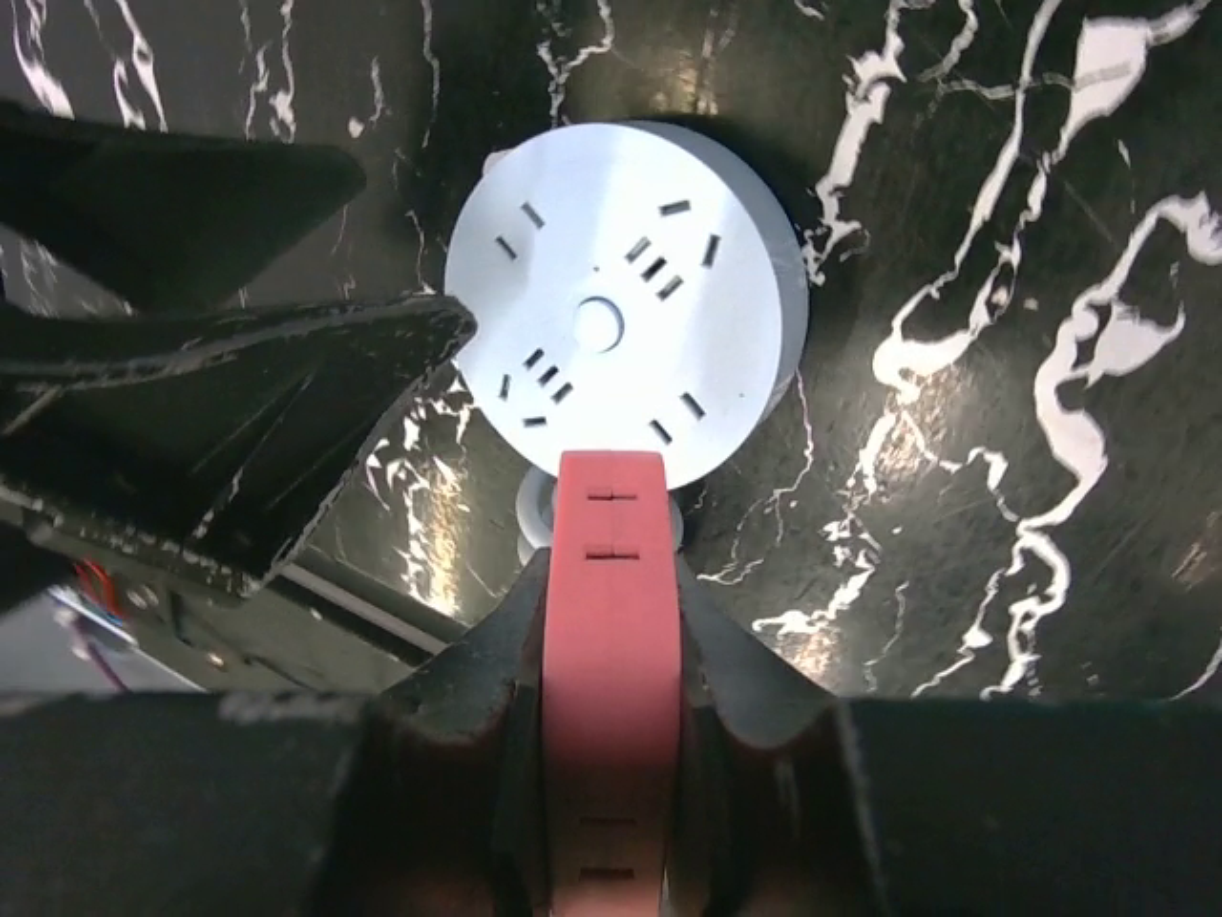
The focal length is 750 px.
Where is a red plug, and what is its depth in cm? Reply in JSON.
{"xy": [611, 574], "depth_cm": 9.6}
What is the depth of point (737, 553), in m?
0.254
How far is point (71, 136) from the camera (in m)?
0.183
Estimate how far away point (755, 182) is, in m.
0.191
